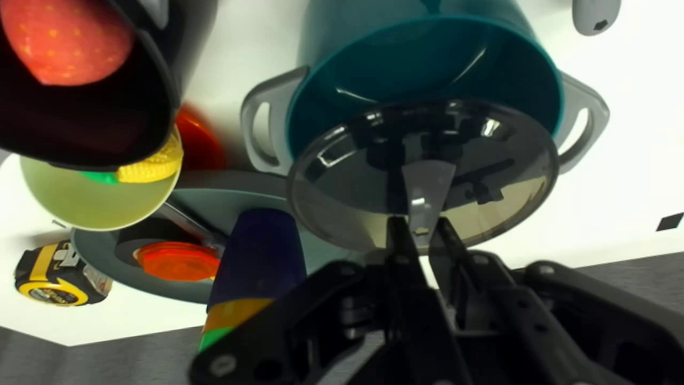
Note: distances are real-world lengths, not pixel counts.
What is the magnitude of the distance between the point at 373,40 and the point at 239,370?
0.18 meters

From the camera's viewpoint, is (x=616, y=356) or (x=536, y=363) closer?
(x=536, y=363)

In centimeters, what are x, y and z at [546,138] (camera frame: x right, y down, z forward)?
(7.5, -2.0, 14.5)

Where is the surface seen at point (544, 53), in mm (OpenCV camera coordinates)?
(66, -46, 129)

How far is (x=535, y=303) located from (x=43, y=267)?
41.6 centimetres

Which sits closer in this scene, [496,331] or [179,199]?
[496,331]

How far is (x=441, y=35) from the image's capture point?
0.687 feet

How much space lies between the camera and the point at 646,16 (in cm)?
20.6

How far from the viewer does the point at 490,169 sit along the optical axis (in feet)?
0.51

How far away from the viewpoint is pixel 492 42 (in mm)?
200

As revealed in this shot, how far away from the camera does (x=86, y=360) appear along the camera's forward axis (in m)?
1.06

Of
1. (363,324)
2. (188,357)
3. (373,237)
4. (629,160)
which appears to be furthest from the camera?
(188,357)

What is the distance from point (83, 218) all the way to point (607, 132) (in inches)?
13.15

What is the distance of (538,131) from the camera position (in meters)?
0.14

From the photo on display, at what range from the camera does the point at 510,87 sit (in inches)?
7.20

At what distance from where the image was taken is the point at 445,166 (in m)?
0.15

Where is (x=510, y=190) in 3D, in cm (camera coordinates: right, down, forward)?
(7.1, -0.1, 16.8)

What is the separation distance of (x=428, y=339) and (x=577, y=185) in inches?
11.74

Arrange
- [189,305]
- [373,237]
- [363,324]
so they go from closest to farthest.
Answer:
[363,324]
[373,237]
[189,305]

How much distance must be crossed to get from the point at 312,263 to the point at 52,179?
0.23 meters

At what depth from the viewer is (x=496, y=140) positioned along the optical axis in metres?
0.14

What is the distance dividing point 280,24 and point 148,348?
111.9 centimetres

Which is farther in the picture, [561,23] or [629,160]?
[629,160]
